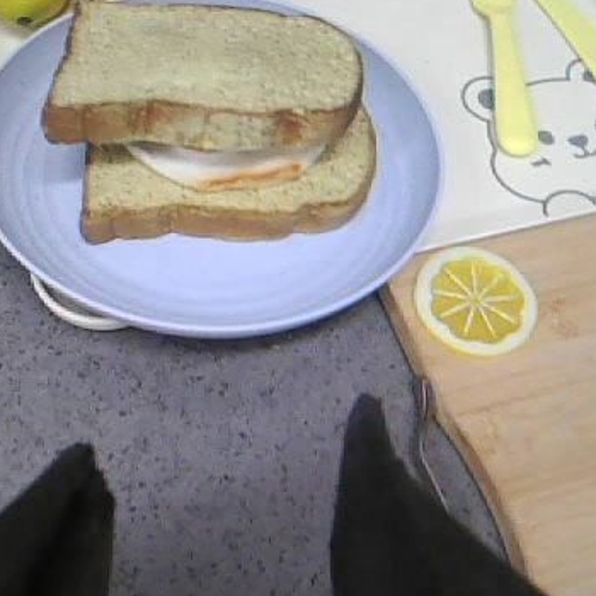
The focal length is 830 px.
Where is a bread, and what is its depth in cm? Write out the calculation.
Location: (198, 75)
Opposite edges: (57, 70), (362, 84)
Size in pixels = √((362 - 57)² + (84 - 70)²) = 305 px
Physical size ≈ 13.6 cm
Depth = focal length × physical size / size in pixels = 830 × 13.6 / 305 = 37.0 cm
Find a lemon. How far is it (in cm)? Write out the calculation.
Location: (474, 300)
Opposite edges: (418, 273), (531, 329)
Size in pixels = √((531 - 418)² + (329 - 273)²) = 126 px
Physical size ≈ 5.7 cm
Depth = focal length × physical size / size in pixels = 830 × 5.7 / 126 = 37.5 cm
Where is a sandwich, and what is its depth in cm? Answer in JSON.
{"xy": [222, 118], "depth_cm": 35.7}
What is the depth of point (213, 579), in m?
0.332
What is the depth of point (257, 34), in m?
0.406
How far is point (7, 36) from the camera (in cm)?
47.1
